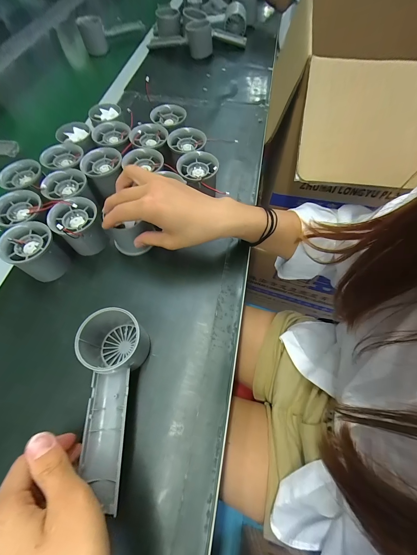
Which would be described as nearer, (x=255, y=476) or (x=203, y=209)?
(x=203, y=209)

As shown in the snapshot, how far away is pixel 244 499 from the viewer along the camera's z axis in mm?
339

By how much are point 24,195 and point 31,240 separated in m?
0.064

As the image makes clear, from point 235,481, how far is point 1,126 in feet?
6.166

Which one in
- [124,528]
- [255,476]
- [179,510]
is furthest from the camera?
[255,476]

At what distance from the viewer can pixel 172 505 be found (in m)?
0.200

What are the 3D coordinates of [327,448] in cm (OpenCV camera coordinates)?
(11.1, 16.0, 22.1)

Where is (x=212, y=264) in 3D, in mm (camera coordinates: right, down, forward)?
(6, -19, 346)

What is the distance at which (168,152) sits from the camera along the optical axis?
0.344 m

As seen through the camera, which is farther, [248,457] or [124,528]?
[248,457]

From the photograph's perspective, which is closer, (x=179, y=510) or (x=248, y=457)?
(x=179, y=510)

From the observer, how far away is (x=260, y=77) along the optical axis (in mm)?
526

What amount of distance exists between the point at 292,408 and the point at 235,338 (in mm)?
193

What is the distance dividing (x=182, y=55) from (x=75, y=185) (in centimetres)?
48.7

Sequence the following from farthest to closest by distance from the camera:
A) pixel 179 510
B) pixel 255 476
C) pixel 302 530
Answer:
pixel 255 476 > pixel 302 530 > pixel 179 510

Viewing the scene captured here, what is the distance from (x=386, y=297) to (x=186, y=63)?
658 mm

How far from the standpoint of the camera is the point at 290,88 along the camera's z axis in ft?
1.268

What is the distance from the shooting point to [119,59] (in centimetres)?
57.6

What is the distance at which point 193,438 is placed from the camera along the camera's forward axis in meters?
0.221

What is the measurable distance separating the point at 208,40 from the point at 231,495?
86.7 cm

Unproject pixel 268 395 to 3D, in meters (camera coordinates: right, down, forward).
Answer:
(0.109, 0.213, 0.424)

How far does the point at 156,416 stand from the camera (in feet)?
0.756

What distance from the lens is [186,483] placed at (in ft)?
0.677
